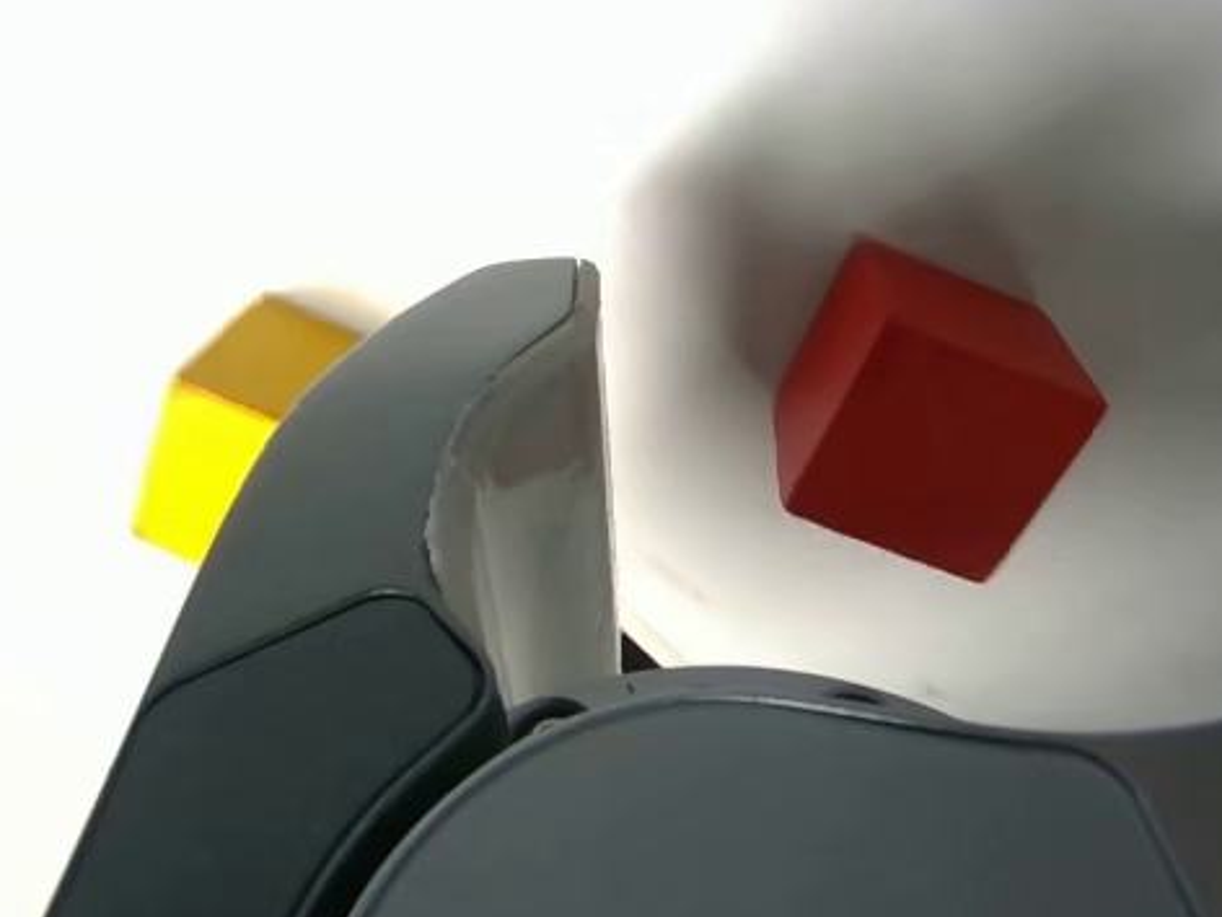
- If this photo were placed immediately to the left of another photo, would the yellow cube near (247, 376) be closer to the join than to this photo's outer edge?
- No.
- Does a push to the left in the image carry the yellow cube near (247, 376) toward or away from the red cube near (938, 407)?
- Away from.
